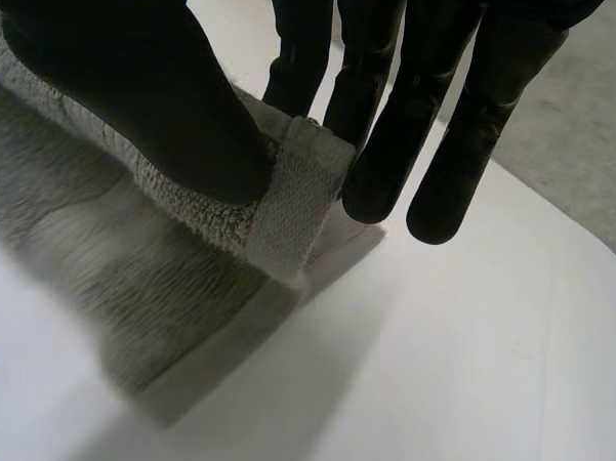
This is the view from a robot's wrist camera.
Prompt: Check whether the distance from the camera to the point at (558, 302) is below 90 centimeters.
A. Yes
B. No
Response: A

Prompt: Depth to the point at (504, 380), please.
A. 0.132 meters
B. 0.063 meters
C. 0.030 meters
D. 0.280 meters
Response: D

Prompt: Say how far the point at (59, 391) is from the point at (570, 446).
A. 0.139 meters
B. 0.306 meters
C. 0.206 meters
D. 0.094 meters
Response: B

